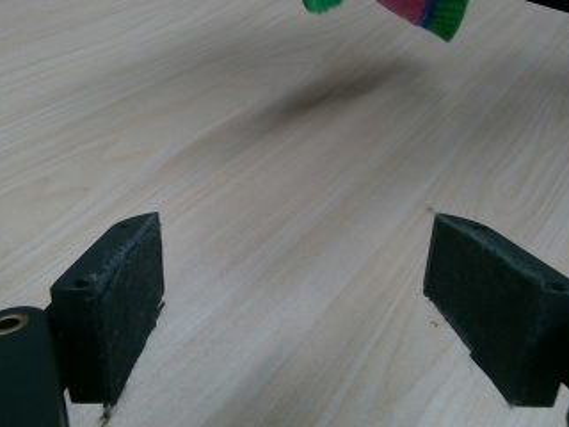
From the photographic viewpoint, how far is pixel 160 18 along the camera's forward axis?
0.319 metres

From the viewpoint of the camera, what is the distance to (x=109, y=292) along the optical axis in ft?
0.218

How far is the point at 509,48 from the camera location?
33.2 centimetres

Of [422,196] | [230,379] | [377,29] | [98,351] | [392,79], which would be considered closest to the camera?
[98,351]

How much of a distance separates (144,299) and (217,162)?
137 mm

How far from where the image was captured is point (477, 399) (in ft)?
0.473

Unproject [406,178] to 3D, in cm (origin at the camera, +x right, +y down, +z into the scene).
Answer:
(6.7, -1.9, 21.8)

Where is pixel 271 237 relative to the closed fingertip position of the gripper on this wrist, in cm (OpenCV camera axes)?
(-1.0, 0.5, 6.9)

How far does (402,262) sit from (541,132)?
0.155m

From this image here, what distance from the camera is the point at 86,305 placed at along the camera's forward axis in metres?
0.063

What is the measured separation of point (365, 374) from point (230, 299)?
60 mm

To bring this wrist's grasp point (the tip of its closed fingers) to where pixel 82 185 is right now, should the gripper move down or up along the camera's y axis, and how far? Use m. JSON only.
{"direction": "up", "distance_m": 0.021}

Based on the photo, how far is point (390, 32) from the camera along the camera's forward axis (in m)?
0.335

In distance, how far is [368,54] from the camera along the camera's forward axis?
30.7cm

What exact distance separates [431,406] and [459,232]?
85mm

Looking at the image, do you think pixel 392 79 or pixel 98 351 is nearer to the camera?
pixel 98 351

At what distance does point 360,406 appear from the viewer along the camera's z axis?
138 millimetres

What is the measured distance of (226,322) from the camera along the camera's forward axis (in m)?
0.153

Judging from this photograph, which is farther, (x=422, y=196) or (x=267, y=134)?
(x=267, y=134)

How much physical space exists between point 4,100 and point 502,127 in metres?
0.320

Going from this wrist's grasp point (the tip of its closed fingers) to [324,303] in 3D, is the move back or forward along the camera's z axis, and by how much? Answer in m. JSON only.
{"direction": "forward", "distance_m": 0.050}

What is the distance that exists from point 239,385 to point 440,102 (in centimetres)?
22.7

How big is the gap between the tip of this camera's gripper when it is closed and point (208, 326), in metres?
0.064

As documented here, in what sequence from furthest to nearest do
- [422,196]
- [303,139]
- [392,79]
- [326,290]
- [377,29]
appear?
[377,29] → [392,79] → [303,139] → [422,196] → [326,290]

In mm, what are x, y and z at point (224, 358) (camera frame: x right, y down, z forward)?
(-23, 55, 144)

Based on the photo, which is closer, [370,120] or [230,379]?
[230,379]

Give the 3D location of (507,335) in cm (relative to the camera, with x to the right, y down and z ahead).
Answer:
(4.2, 2.3, 7.5)
